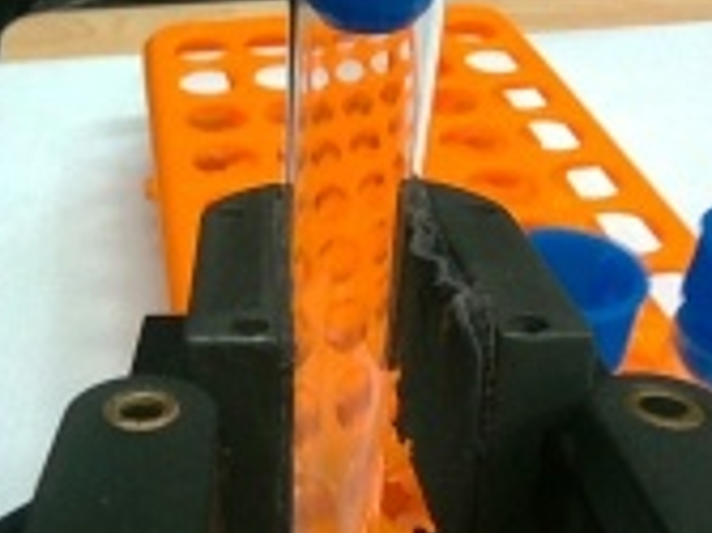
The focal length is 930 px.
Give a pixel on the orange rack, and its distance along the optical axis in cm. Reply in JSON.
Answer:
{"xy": [466, 125], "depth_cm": 26.3}

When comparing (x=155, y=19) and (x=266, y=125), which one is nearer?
(x=266, y=125)

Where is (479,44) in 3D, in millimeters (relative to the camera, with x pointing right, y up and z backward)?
(40, 72, -306)

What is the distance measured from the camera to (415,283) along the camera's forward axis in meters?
0.087

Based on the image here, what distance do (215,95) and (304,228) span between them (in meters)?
0.196

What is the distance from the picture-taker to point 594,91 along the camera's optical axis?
383mm

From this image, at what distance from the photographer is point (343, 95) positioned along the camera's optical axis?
0.074 meters

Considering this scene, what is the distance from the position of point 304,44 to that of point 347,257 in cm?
2.0

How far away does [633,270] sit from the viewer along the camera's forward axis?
0.307 ft

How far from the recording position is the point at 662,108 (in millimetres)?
375

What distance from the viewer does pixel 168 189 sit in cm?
23.1

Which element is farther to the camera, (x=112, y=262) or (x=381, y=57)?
(x=112, y=262)

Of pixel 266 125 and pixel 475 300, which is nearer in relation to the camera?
pixel 475 300

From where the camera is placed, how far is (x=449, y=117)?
0.872 ft

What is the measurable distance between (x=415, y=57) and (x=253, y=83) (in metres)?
0.210

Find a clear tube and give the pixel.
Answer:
[343,279]

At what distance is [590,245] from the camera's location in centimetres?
9.2

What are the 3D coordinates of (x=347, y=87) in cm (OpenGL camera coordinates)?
(-0.1, 1.4, -7.4)
